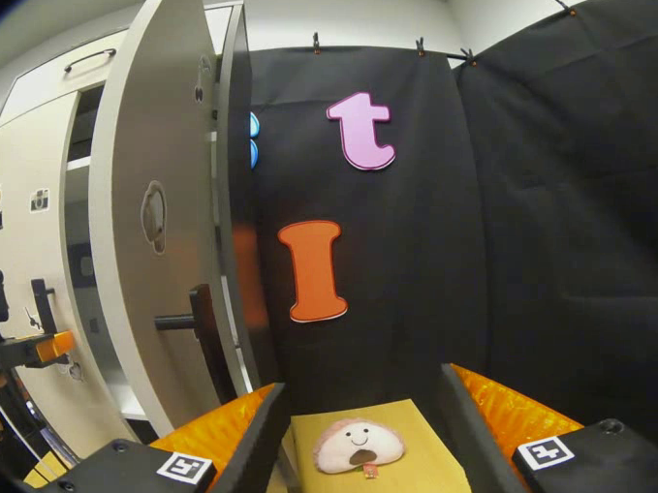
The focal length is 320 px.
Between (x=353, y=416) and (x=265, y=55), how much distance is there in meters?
0.53

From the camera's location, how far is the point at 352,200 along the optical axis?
0.34 m

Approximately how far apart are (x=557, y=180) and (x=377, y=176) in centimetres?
20.1

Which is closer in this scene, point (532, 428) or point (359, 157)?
point (532, 428)

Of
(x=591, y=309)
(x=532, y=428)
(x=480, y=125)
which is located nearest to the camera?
(x=532, y=428)

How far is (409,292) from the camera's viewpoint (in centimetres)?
34.6

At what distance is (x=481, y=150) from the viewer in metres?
0.34

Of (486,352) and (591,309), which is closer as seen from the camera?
(591,309)

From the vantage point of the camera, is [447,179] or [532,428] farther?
[447,179]

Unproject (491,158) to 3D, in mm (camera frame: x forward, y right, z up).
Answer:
(326, 196, 124)

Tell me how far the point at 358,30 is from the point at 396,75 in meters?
0.12

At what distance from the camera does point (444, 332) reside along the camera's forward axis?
351 mm

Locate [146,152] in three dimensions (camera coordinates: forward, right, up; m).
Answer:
(0.068, -0.048, 0.028)

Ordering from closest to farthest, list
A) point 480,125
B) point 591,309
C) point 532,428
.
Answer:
1. point 532,428
2. point 591,309
3. point 480,125

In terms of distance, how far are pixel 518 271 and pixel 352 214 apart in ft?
0.69

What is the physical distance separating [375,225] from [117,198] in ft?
1.00

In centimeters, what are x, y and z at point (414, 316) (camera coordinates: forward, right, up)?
(34.8, 10.0, -9.4)

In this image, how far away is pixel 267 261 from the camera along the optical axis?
0.33m

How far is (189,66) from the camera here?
0.324 ft

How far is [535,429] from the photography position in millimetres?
61

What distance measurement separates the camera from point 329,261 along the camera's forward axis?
13.18 inches

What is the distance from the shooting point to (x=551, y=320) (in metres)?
0.27

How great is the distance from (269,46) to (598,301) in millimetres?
524
